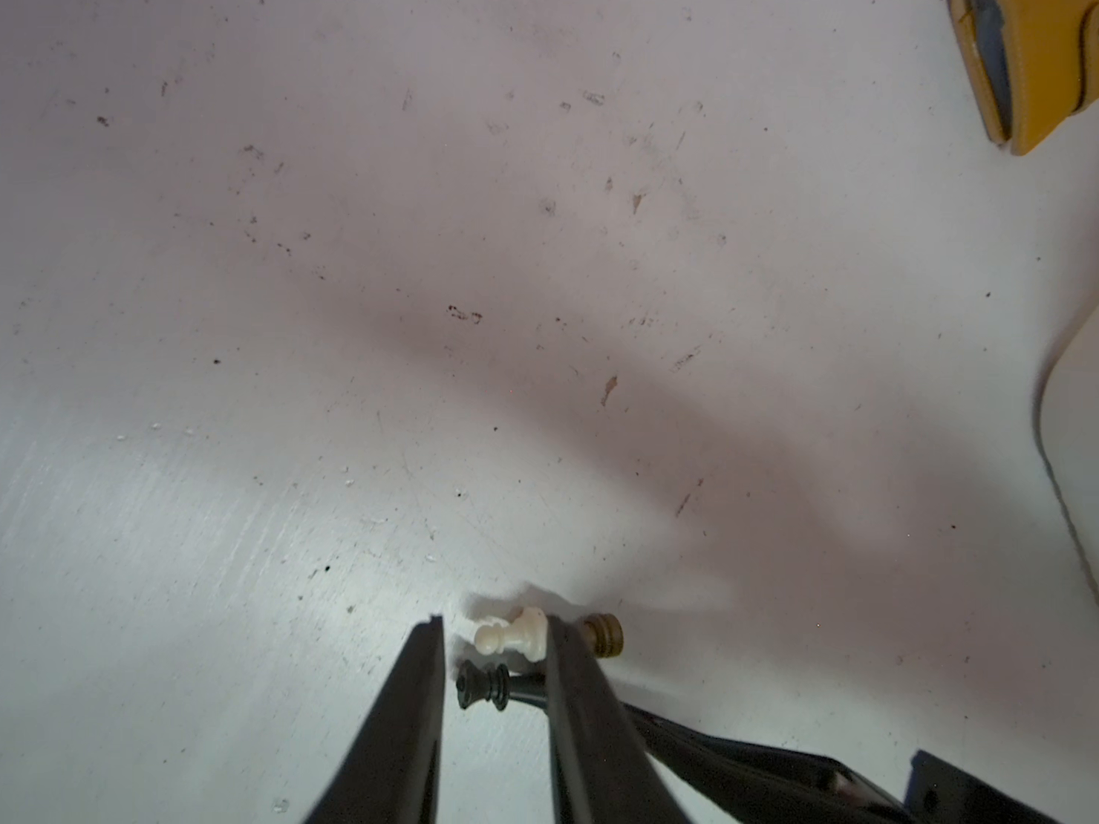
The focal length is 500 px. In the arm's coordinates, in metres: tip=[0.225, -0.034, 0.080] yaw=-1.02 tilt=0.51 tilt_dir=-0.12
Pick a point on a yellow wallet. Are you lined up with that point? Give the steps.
Yellow wallet: at (1050, 5)
Going straight down, the gripper lands at: (418, 521)
Error right in the image: about 0.269 m
Error up in the image: about 0.187 m
Image right, in the arm's axes = (cos(yaw), sin(yaw)) = (cos(-1.02), sin(-1.02)) = (0.523, -0.852)
Image up, in the arm's axes = (-sin(yaw), cos(yaw)) = (0.852, 0.523)
Move = error right * image right + error up * image up = 0.269 * (0.523, -0.852) + 0.187 * (0.852, 0.523) = (0.300, -0.131) m
Goal = tip + move = (0.225, -0.034) + (0.300, -0.131) = (0.525, -0.165) m
Distance to move = sqrt(0.300^2 + (-0.131)^2) = 0.327 m
Lined up (within 0.02 m)? 0.327 >= 0.02, so no
